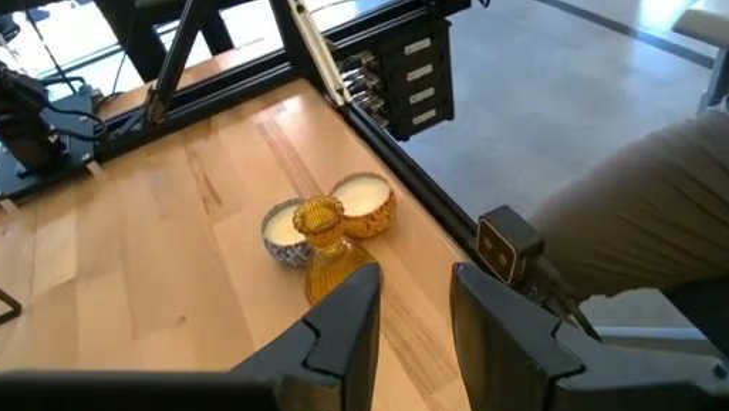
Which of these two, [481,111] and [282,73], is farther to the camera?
[481,111]

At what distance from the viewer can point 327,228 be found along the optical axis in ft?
1.086

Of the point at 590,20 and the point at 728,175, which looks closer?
the point at 728,175

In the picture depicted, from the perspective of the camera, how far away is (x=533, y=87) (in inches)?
76.68

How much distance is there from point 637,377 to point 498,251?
0.978 ft

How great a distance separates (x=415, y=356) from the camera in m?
0.343

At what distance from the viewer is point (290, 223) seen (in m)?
0.432

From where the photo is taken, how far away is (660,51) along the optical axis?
77.50 inches

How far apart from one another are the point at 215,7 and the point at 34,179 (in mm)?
464

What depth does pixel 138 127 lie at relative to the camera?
607 mm

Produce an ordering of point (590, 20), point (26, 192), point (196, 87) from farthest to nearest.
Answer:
1. point (590, 20)
2. point (196, 87)
3. point (26, 192)

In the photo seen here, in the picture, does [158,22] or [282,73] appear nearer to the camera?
[282,73]

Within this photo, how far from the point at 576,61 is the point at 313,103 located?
1.811m

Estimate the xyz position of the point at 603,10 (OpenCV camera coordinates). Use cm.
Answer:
(122.0, -99.6, 231.0)

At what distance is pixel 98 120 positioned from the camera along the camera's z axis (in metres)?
0.629

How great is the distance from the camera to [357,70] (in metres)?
0.700

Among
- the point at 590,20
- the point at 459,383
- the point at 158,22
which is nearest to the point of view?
the point at 459,383

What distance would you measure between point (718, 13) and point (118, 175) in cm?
89.1

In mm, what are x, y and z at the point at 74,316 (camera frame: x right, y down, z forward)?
(-272, 104, 433)

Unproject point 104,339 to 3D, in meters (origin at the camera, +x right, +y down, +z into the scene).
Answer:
(-0.230, 0.118, 0.407)

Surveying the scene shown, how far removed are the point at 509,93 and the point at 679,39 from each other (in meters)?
0.830

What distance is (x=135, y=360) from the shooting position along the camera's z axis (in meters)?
0.386

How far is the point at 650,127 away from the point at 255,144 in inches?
63.28
